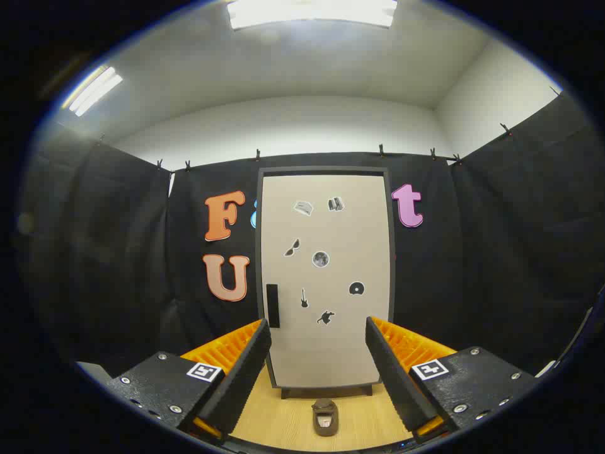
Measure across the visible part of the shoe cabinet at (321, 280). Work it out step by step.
True size: about 35.1 cm
Edges: (260, 282), (395, 279)
Size in pixels = sqrt((395 - 260)^2 + (282 - 279)^2) = 135 px
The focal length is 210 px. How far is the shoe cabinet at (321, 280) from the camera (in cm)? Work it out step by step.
Depth = focal length * true size / size in pixels = 210 * 35.1 / 135 = 54.6 cm
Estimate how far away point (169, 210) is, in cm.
108.6
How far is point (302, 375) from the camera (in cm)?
47.3
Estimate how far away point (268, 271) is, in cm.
50.9
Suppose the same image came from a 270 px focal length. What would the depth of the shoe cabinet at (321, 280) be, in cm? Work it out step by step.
Depth = focal length * true size / size in pixels = 270 * 35.1 / 135 = 70.2 cm
